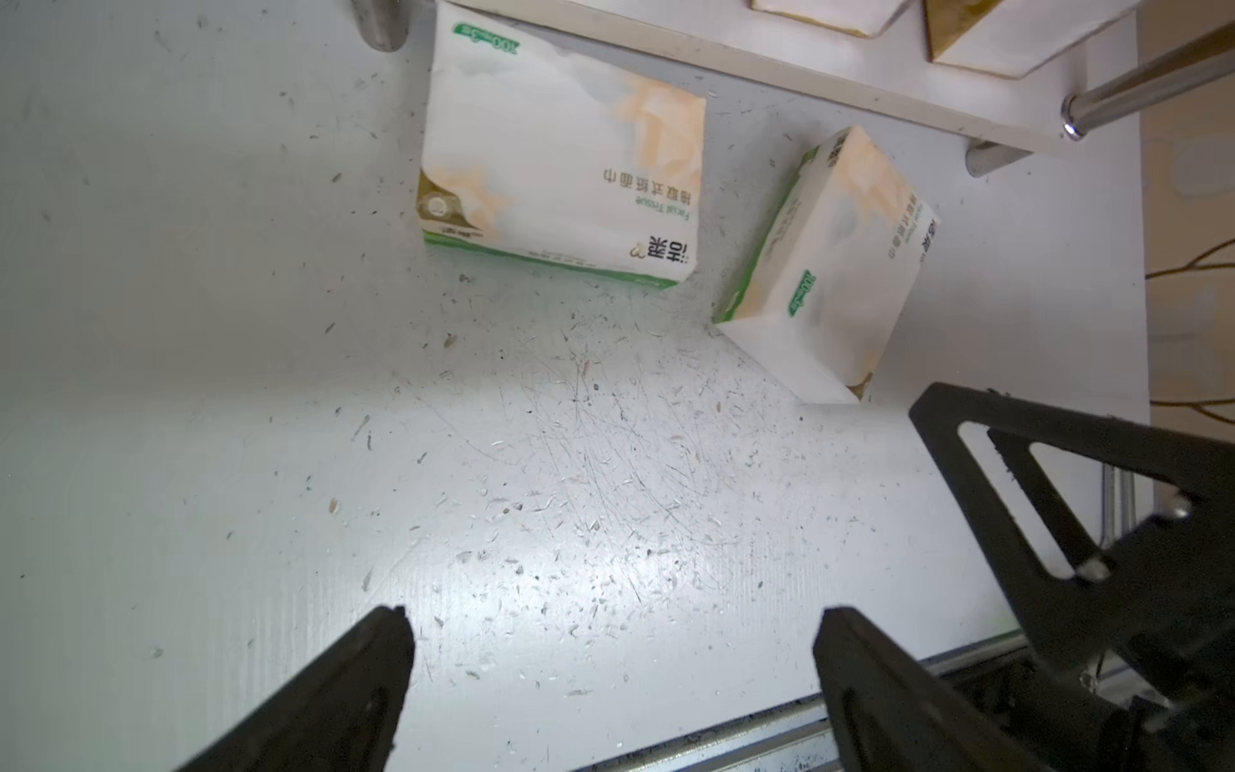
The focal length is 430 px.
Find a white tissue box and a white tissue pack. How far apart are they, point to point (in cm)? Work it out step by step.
White tissue box: at (808, 314), depth ~ 24.0 cm
White tissue pack: at (563, 146), depth ~ 19.4 cm
Difference in the image plane ~ 14.5 cm
Depth difference = 24.0 - 19.4 = 4.6 cm
Distance = sqrt(difference in the image plane**2 + depth difference**2) = sqrt(14.5**2 + 4.6**2) = 15.2 cm
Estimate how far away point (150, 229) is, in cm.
18.9
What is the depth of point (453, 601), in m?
0.23
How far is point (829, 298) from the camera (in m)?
0.24
